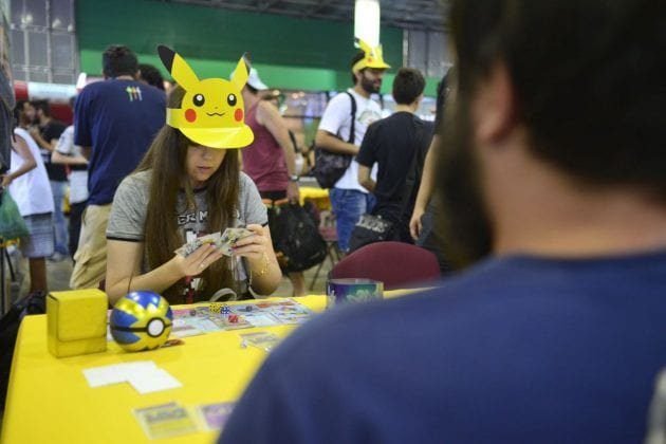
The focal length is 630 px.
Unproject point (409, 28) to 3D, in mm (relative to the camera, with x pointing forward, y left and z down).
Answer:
(13664, -1655, -4190)

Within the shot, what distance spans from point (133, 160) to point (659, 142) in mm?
3179

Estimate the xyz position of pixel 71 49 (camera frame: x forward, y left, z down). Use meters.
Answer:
(10.96, 4.53, -2.99)

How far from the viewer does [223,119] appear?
2131 millimetres

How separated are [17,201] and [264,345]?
3909 millimetres

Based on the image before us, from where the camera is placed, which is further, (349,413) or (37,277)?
(37,277)

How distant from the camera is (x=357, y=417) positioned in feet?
1.34

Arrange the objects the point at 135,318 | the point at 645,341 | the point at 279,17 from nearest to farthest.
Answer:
the point at 645,341 → the point at 135,318 → the point at 279,17

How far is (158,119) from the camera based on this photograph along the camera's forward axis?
3.39 meters

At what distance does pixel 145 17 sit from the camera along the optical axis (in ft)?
37.8

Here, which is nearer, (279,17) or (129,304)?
(129,304)

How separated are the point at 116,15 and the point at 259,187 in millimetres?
8944

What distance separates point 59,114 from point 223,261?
31.0 feet

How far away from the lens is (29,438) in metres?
0.98

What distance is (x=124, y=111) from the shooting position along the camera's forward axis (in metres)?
3.30

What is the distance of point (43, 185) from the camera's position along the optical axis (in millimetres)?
4746

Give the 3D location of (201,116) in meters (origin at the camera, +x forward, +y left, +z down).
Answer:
(2.10, 0.44, -0.35)

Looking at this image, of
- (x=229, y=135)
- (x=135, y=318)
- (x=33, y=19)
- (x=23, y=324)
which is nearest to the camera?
(x=135, y=318)

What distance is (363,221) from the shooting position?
340 centimetres

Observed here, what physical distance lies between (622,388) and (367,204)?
378cm

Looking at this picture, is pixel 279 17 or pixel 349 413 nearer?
pixel 349 413

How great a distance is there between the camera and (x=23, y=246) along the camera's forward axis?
4.42 m

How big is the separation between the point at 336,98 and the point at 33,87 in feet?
28.1
